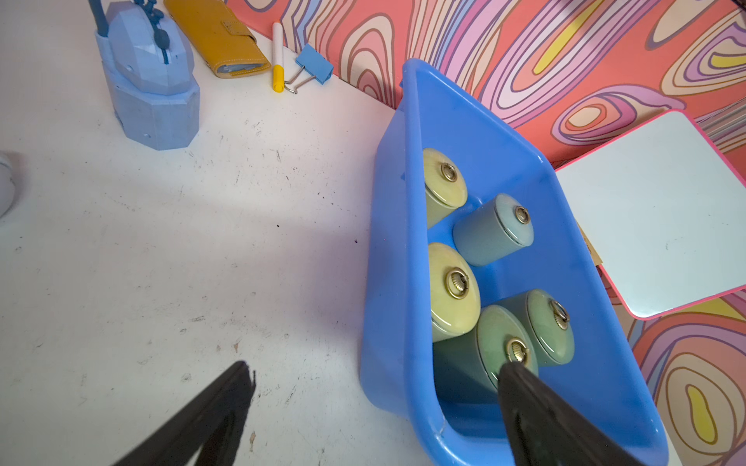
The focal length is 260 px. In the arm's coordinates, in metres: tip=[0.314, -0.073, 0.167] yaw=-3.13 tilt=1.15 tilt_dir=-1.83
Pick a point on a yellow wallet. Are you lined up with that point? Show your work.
Yellow wallet: pixel (223, 41)
Going straight down, the gripper lands at: (272, 400)
Offset right in the picture ≈ -0.141 m
Offset up in the picture ≈ 0.347 m
Picture right, in the arm's axes = (cos(yaw), sin(yaw)) = (cos(-3.13), sin(-3.13)) = (-1.000, -0.012)
Picture up, in the arm's axes = (-sin(yaw), cos(yaw)) = (0.012, -1.000)
Move = offset right · picture right + offset up · picture up = -0.141 · (-1.000, -0.012) + 0.347 · (0.012, -1.000) = (0.145, -0.345) m
Goal = tip + move = (0.314, -0.073) + (0.145, -0.345) = (0.459, -0.418) m
Length of the move = √(0.145² + (-0.345)²) = 0.374 m
Lined up (within 0.02 m)? 0.374 ≥ 0.02, so no
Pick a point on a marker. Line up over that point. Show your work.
Marker: pixel (278, 72)
Going straight down, the gripper lands at: (272, 400)
Offset right in the picture ≈ -0.075 m (as if seen from straight overhead; perspective puts the point's pixel right of the landing spot)
Offset up in the picture ≈ 0.355 m
Picture right, in the arm's axes = (cos(yaw), sin(yaw)) = (cos(-3.13), sin(-3.13)) = (-1.000, -0.012)
Picture up, in the arm's axes = (-sin(yaw), cos(yaw)) = (0.012, -1.000)
Move = offset right · picture right + offset up · picture up = -0.075 · (-1.000, -0.012) + 0.355 · (0.012, -1.000) = (0.079, -0.354) m
Goal = tip + move = (0.314, -0.073) + (0.079, -0.354) = (0.393, -0.427) m
Length of the move = √(0.079² + (-0.354)²) = 0.363 m
Lined up before moving (within 0.02 m)? 0.363 ≥ 0.02, so no
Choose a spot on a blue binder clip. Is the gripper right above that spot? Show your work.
Blue binder clip: pixel (312, 62)
Going straight down, the gripper lands at: (272, 400)
Offset right in the picture ≈ -0.037 m (as if seen from straight overhead; perspective puts the point's pixel right of the landing spot)
Offset up in the picture ≈ 0.419 m
Picture right, in the arm's axes = (cos(yaw), sin(yaw)) = (cos(-3.13), sin(-3.13)) = (-1.000, -0.012)
Picture up, in the arm's axes = (-sin(yaw), cos(yaw)) = (0.012, -1.000)
Move = offset right · picture right + offset up · picture up = -0.037 · (-1.000, -0.012) + 0.419 · (0.012, -1.000) = (0.042, -0.419) m
Goal = tip + move = (0.314, -0.073) + (0.042, -0.419) = (0.356, -0.492) m
Length of the move = √(0.042² + (-0.419)²) = 0.421 m
Lined up (within 0.02 m)? 0.421 ≥ 0.02, so no
